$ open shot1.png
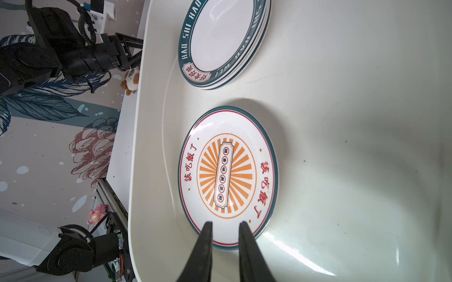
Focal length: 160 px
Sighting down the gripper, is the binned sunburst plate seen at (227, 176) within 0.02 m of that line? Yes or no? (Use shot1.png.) no
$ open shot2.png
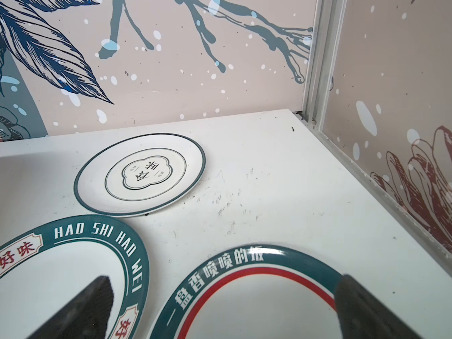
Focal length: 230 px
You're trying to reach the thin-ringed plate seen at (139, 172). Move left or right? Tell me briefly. For the thin-ringed plate seen at (139, 172), it's left.
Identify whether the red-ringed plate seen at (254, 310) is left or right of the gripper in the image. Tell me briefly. For the red-ringed plate seen at (254, 310), it's right.
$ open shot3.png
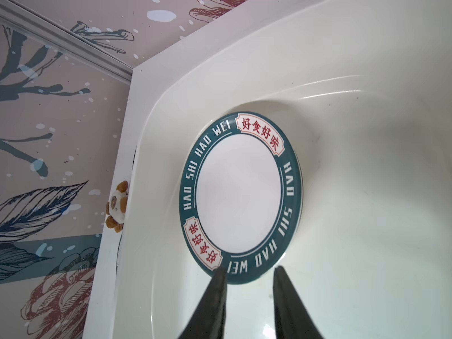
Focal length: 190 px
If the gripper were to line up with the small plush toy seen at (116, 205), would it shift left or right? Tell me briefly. Hmm, left.
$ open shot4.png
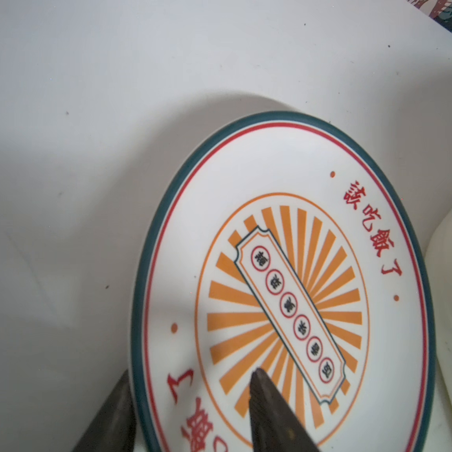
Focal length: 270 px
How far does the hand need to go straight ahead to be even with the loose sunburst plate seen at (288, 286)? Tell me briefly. That'd be 0.043 m.
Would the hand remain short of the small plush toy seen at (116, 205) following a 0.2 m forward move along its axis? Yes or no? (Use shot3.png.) yes
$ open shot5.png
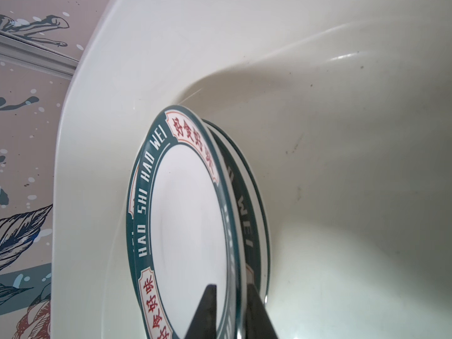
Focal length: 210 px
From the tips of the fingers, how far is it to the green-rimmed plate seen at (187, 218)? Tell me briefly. Roughly 0.079 m.
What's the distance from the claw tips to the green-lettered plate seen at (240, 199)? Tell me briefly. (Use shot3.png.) My estimate: 0.131 m.
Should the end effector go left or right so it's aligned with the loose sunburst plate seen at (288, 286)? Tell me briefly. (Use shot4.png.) Easy: right.
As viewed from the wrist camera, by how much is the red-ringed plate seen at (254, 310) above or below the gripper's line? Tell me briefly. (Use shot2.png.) Target offset 0.106 m down.
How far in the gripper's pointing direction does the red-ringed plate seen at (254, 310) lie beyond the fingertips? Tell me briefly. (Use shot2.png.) I'd say 0.053 m.
